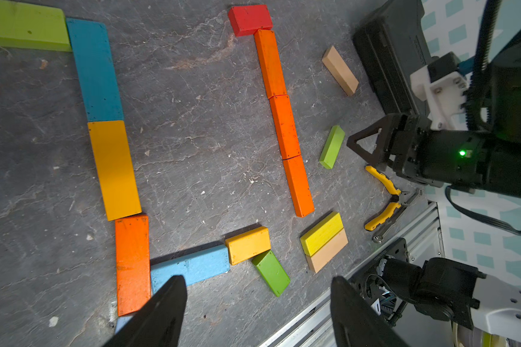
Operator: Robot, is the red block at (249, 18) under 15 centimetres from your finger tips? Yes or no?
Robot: no
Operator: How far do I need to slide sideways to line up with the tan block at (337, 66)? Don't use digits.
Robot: fifteen centimetres to the right
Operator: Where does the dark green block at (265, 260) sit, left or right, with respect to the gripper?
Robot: right
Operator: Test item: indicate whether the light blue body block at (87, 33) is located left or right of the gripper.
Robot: left
